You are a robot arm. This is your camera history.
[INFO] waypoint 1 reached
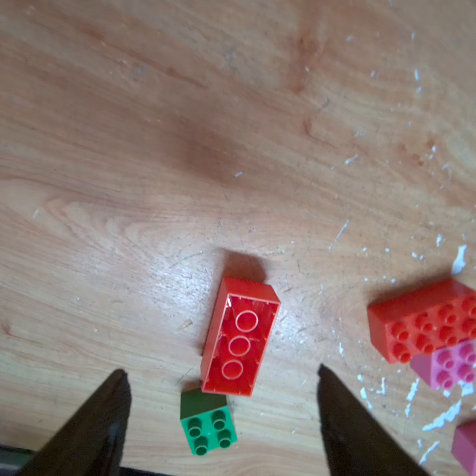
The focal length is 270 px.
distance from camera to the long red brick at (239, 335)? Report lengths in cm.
15.2 cm.
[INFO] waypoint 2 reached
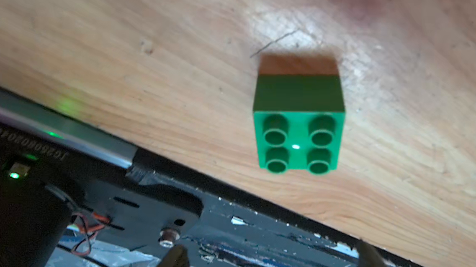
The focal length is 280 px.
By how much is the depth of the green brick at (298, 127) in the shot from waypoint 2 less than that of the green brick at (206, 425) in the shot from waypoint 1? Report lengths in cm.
7.5 cm.
